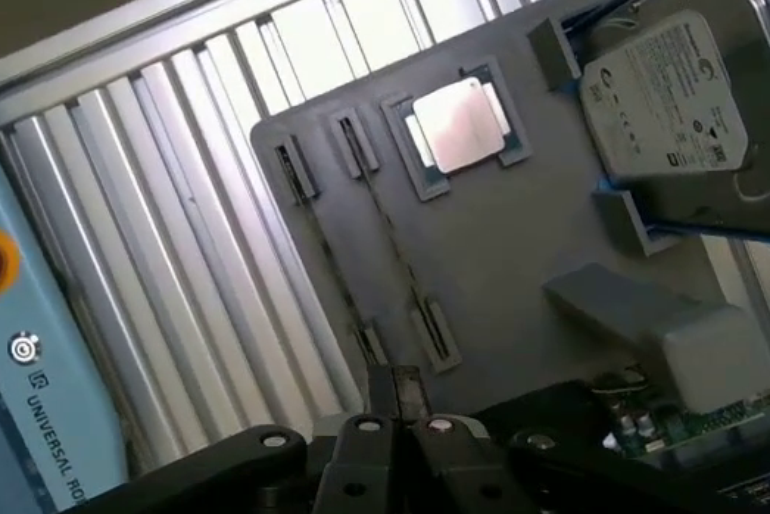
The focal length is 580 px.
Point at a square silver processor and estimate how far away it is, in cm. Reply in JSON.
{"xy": [458, 127], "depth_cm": 30.3}
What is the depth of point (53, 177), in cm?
33.3
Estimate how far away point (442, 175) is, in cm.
30.8
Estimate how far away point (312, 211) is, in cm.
32.2
